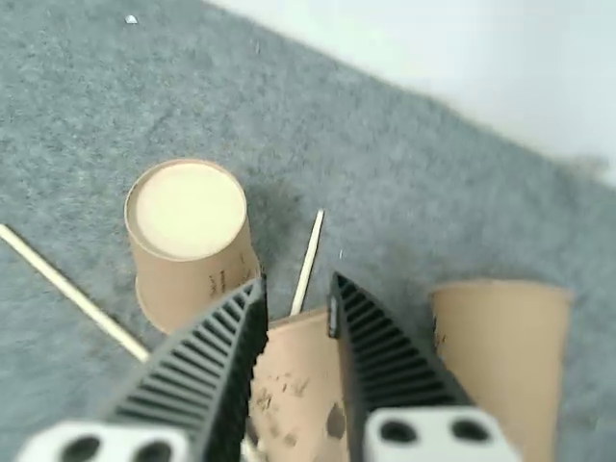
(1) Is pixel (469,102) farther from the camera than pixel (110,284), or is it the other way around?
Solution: pixel (469,102)
